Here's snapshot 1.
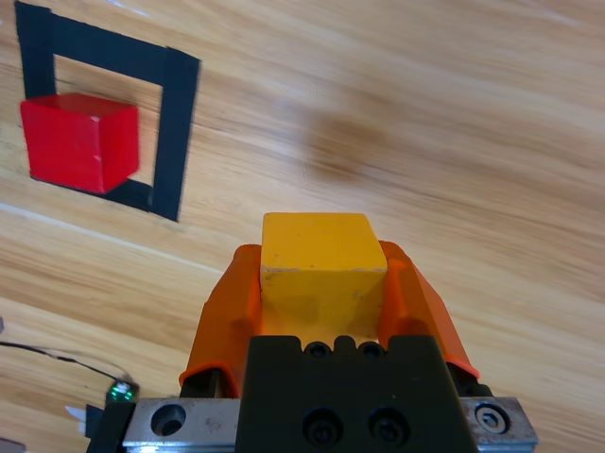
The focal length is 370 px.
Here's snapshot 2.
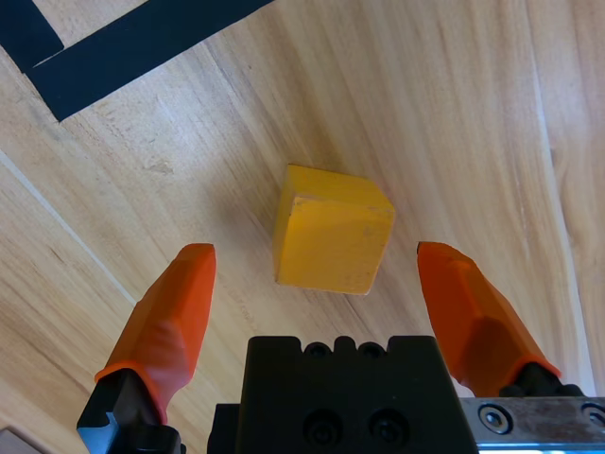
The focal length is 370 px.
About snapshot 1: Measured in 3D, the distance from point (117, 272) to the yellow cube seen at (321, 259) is 0.206 meters.
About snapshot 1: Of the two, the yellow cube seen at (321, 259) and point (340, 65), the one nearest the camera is the yellow cube seen at (321, 259).
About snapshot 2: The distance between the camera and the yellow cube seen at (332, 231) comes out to 0.136 meters.
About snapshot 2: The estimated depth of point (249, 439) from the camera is 0.062 meters.
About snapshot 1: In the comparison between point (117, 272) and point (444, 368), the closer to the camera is point (444, 368).
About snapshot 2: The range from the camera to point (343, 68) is 0.152 meters.
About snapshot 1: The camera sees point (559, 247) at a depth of 0.221 meters.
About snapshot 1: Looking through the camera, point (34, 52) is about 0.204 meters away.
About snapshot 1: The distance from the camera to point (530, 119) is 0.189 meters.
